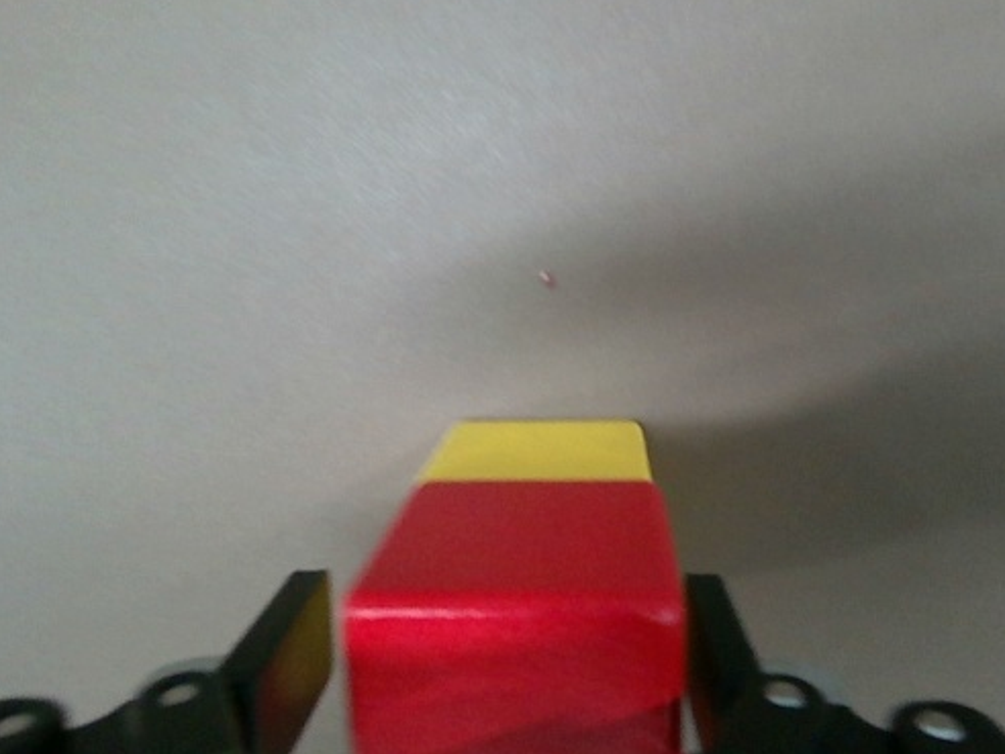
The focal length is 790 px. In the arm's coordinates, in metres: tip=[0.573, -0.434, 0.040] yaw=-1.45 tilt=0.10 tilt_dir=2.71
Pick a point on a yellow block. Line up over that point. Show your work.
Yellow block: pixel (534, 454)
Spot straight below the gripper: (506, 606)
Error right in the image ≈ 0.004 m
Error up in the image ≈ 0.024 m
Image right, in the arm's axes = (cos(yaw), sin(yaw)) = (cos(-1.45), sin(-1.45)) = (0.121, -0.993)
Image up, in the arm's axes = (-sin(yaw), cos(yaw)) = (0.993, 0.121)
Move = error right × image right + error up × image up = 0.004 × (0.121, -0.993) + 0.024 × (0.993, 0.121) = (0.024, -0.001) m
Target = tip + move = (0.573, -0.434) + (0.024, -0.001) = (0.597, -0.435) m
Distance to move = √(0.024² + (-0.001)²) = 0.024 m
Lined up already (within 0.02 m)? 0.024 ≥ 0.02, so no
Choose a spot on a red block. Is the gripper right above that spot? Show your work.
Red block: pixel (519, 628)
Spot straight below the gripper: (506, 606)
Error right in the image ≈ 0.006 m
Error up in the image ≈ 0.019 m (as if seen from straight overhead; perspective puts the point's pixel below the landing spot)
Image right, in the arm's axes = (cos(yaw), sin(yaw)) = (cos(-1.45), sin(-1.45)) = (0.121, -0.993)
Image up, in the arm's axes = (-sin(yaw), cos(yaw)) = (0.993, 0.121)
Move = error right × image right + error up × image up = 0.006 × (0.121, -0.993) + 0.019 × (0.993, 0.121) = (0.020, -0.004) m
Target = tip + move = (0.573, -0.434) + (0.020, -0.004) = (0.593, -0.438) m
Distance to move = √(0.020² + (-0.004)²) = 0.02040 m
Lined up (within 0.02 m)? 0.02040 ≥ 0.02, so no
